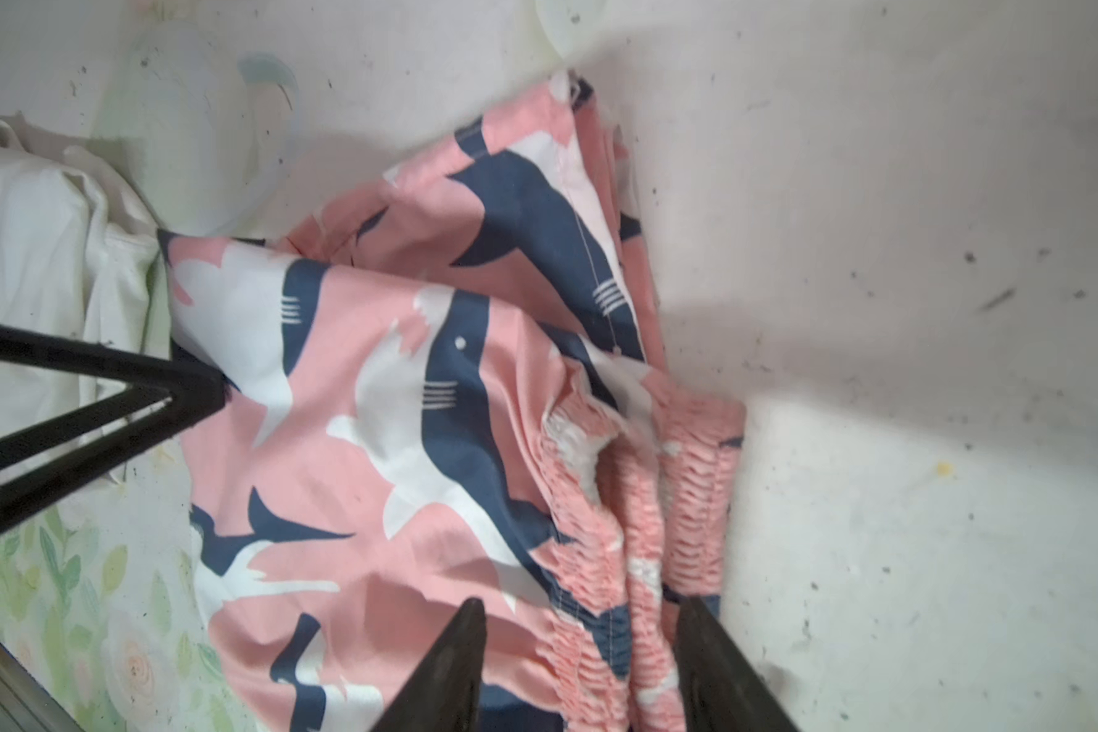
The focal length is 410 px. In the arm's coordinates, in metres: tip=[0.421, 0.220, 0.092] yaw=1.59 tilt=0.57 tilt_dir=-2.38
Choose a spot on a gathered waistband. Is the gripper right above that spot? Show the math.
Gathered waistband: at (640, 503)
Going straight down, the gripper lands at: (626, 546)
Offset right in the image ≈ 0.004 m
Offset up in the image ≈ 0.012 m
Image right, in the arm's axes = (cos(yaw), sin(yaw)) = (cos(1.59), sin(1.59)) = (-0.019, 1.000)
Image up, in the arm's axes = (-sin(yaw), cos(yaw)) = (-1.000, -0.019)
Move = offset right × image right + offset up × image up = 0.004 × (-0.019, 1.000) + 0.012 × (-1.000, -0.019) = (-0.012, 0.004) m
Target = tip + move = (0.421, 0.220) + (-0.012, 0.004) = (0.409, 0.224) m
Length of the move = √((-0.012)² + 0.004²) = 0.013 m
Lined up (within 0.02 m)? 0.013 < 0.02, so yes
